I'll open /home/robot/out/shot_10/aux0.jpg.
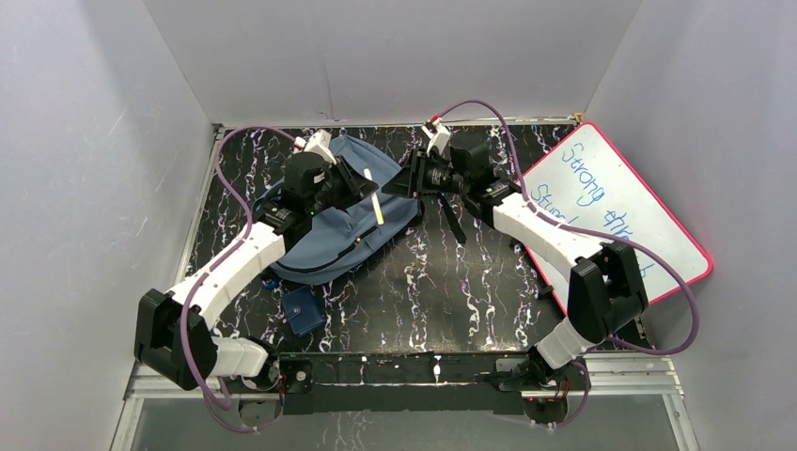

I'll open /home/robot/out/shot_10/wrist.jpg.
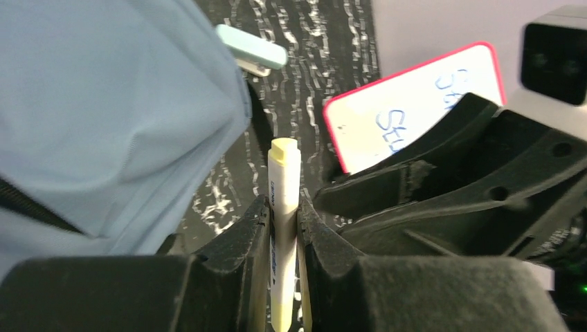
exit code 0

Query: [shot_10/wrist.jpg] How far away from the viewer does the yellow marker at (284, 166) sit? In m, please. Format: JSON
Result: {"value_m": 0.116}
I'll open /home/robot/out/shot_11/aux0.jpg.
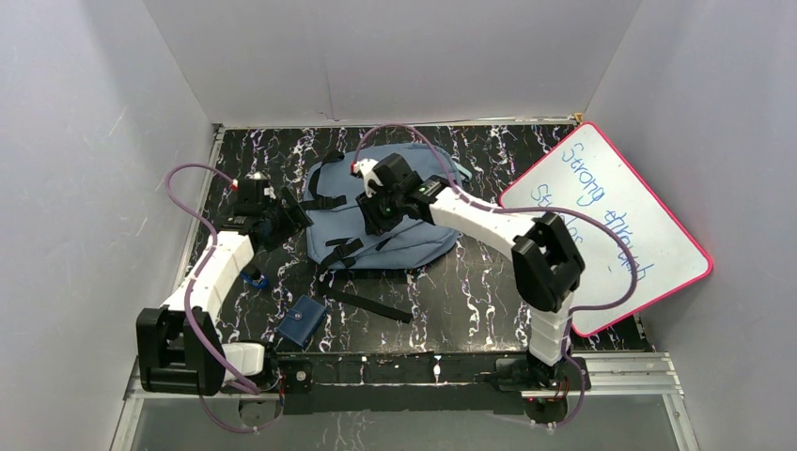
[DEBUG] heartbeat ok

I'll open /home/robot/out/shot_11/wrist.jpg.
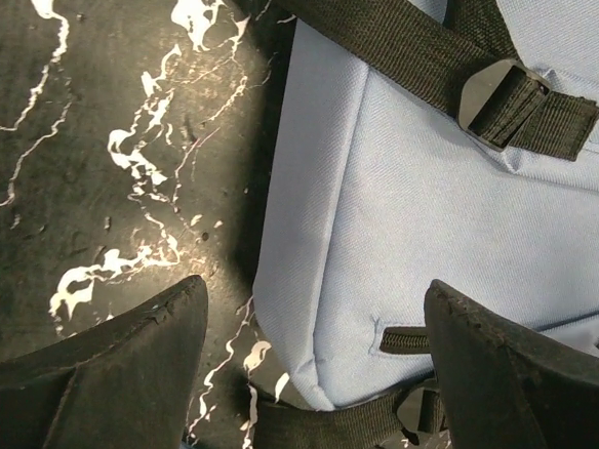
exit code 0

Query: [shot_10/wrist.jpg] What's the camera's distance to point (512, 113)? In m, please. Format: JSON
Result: {"value_m": 0.170}
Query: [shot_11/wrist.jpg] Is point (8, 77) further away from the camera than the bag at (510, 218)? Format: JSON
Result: {"value": false}
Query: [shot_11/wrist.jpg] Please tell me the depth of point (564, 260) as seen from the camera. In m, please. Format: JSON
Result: {"value_m": 0.237}
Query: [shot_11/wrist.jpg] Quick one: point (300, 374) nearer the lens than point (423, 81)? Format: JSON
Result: {"value": false}
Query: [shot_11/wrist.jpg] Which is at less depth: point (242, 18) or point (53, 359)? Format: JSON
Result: {"value": "point (53, 359)"}
